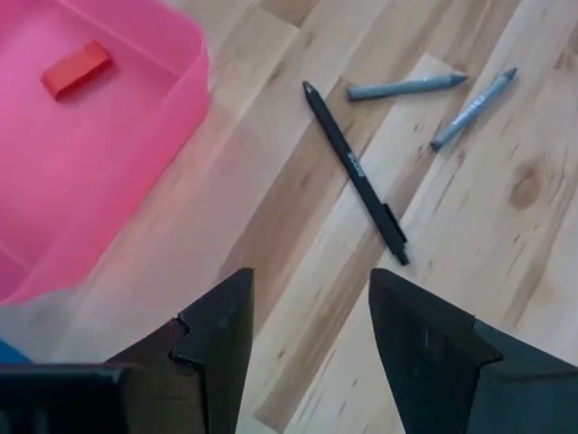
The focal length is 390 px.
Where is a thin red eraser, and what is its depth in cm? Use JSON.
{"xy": [76, 70], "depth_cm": 27.8}
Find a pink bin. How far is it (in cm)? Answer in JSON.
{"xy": [28, 170], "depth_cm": 27.2}
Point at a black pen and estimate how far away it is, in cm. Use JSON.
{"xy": [378, 209], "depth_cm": 26.1}
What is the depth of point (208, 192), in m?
0.271
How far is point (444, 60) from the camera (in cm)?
28.9
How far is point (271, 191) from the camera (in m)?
0.270
